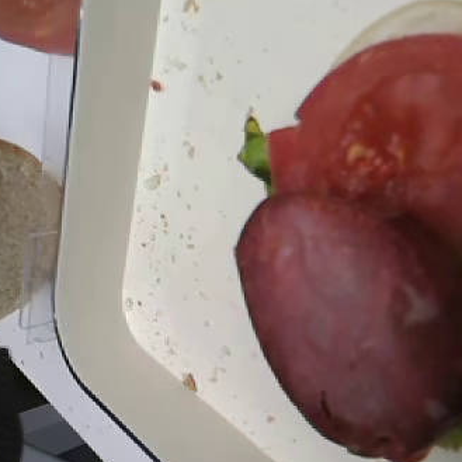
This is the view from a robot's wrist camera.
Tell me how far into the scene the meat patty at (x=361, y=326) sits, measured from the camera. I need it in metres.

0.130 m

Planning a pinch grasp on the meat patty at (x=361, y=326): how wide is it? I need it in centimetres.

5.8 cm

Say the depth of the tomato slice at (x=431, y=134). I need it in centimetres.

13.0 cm

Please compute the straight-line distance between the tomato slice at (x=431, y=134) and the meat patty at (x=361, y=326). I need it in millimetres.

39 mm

